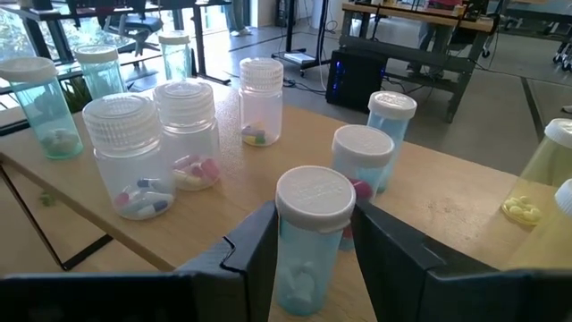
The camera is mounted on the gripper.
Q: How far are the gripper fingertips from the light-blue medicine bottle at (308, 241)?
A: About 1.6 centimeters straight-line.
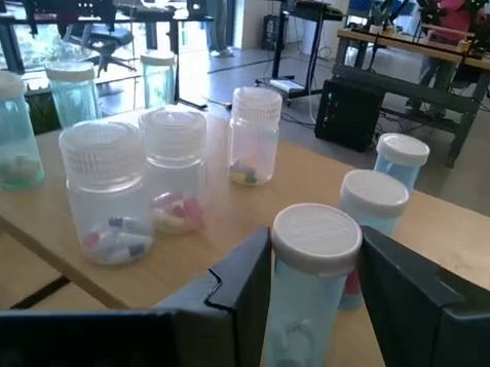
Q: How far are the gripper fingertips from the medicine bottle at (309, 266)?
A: About 1.7 centimeters straight-line.
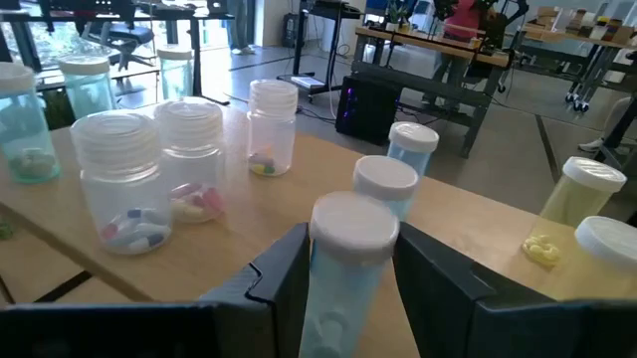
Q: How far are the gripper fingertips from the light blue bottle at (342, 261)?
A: About 2.2 centimeters straight-line.
